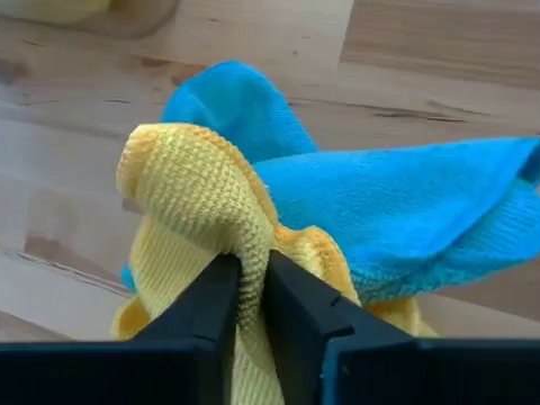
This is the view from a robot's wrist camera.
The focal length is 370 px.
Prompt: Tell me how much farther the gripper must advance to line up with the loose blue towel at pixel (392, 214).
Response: ~5.0 cm

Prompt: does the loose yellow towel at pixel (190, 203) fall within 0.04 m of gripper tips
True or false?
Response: True

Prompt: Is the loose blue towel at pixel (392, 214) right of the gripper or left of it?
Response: Right

